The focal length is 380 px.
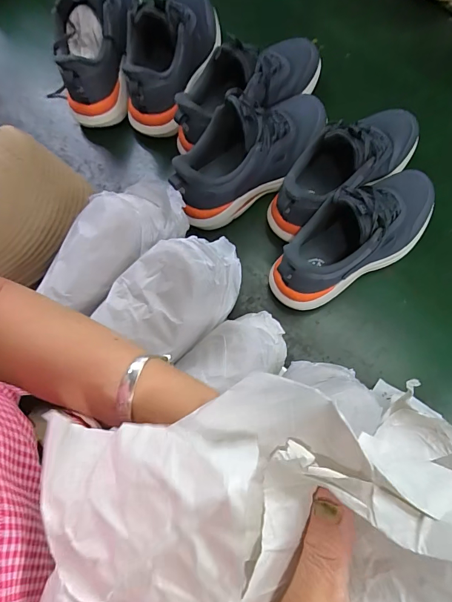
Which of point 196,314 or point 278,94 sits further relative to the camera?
point 278,94

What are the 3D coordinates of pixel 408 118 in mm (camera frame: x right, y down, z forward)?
(277, -275, 566)

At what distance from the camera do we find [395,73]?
709mm

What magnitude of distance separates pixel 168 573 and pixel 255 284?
450 mm

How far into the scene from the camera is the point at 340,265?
49.2 cm

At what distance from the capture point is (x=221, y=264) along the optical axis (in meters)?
0.486

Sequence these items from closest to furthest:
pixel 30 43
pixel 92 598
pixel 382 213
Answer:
1. pixel 92 598
2. pixel 382 213
3. pixel 30 43

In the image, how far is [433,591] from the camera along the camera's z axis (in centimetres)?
14.8

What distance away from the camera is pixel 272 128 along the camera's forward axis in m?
0.556

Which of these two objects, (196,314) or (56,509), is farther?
(196,314)

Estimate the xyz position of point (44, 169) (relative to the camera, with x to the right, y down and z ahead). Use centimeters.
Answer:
(-22.4, -16.2, 50.2)

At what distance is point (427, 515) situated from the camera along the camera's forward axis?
136 mm

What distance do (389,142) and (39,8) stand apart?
76.7 cm

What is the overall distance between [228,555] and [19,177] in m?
0.483

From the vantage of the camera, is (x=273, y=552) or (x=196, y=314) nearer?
(x=273, y=552)

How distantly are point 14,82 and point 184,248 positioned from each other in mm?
614

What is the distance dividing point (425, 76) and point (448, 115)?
8.8cm

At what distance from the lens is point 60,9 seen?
2.147ft

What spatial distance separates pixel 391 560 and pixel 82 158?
2.345ft

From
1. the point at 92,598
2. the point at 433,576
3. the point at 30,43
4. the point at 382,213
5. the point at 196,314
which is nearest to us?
the point at 433,576

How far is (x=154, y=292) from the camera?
43.3 centimetres

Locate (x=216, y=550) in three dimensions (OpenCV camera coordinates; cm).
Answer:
(-0.4, 10.3, 15.1)

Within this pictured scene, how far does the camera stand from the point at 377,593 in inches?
6.30
